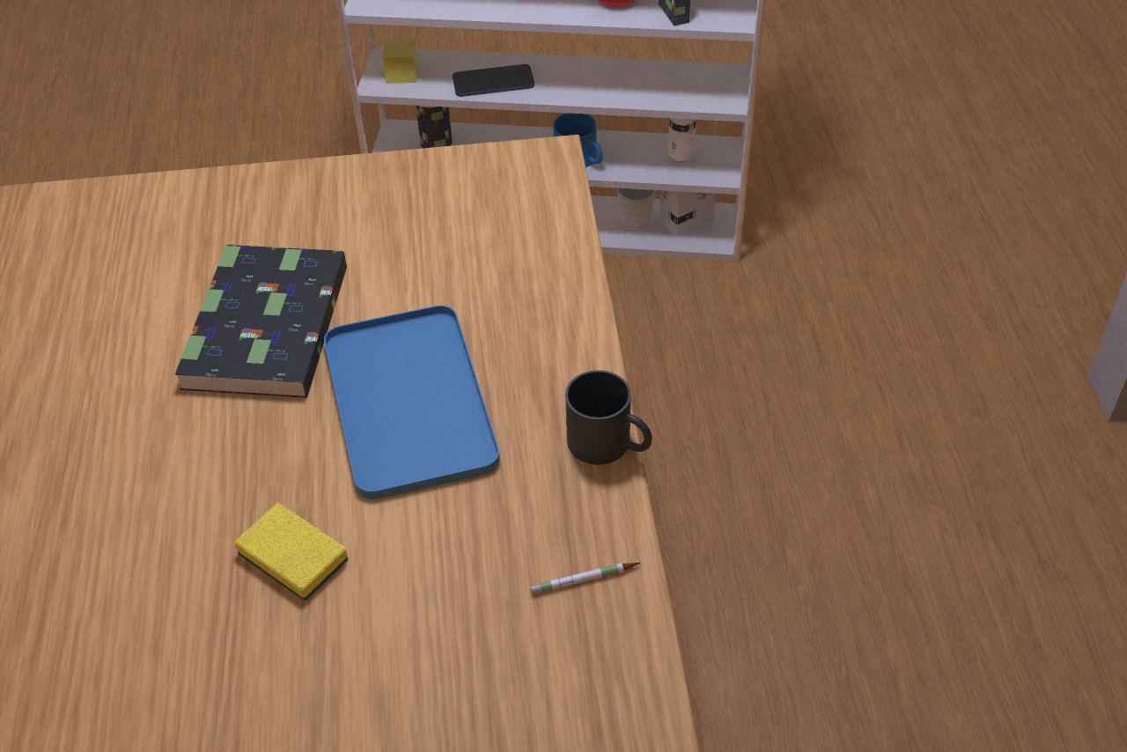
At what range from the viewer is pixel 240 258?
6.209ft

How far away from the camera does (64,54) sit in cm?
341.1

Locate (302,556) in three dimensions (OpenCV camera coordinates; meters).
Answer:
(-0.300, 0.208, 1.558)

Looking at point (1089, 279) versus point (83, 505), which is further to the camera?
point (1089, 279)

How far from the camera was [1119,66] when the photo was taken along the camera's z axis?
3.277 m

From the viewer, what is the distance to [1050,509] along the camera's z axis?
239.8cm

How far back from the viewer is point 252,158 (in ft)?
10.218

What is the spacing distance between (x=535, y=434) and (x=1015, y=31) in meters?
2.249

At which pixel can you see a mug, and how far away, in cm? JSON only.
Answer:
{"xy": [605, 431], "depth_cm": 162.5}

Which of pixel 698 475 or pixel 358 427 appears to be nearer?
pixel 358 427

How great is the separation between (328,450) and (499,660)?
37.5 cm

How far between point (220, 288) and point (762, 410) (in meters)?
1.122

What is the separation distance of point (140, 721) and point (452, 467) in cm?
46.3

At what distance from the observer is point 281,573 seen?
1.544m

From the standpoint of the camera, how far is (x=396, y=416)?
1.726 metres

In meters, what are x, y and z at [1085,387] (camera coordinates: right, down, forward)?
(0.997, 0.023, 2.588)

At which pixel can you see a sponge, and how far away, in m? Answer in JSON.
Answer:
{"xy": [291, 551], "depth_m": 1.564}

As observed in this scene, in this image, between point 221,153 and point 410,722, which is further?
point 221,153

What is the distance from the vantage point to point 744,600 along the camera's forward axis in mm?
2285
